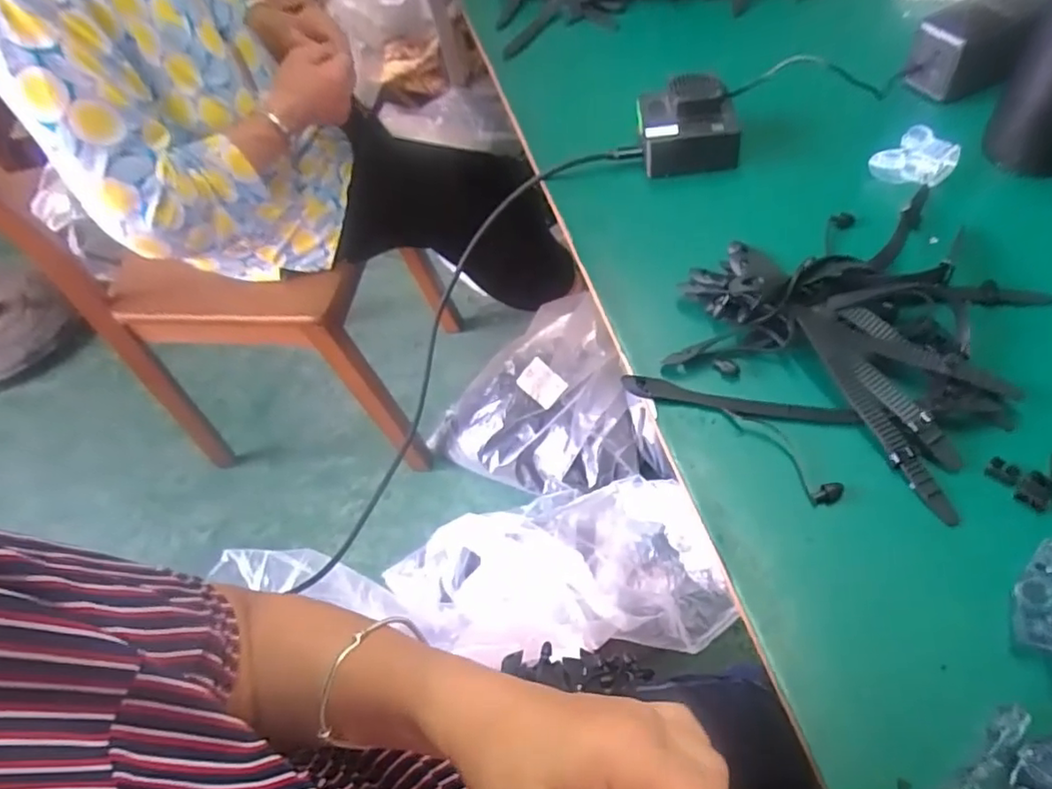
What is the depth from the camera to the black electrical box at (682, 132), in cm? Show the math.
Opposite edges: (688, 73), (688, 175)
Real span parallel to the image plane ≈ 8.4 cm
Span in pixels = 175 - 73 = 102 px
Focal length ≈ 600 px
Depth = focal length * real span / span in pixels = 600 * 8.4 / 102 = 49.4 cm
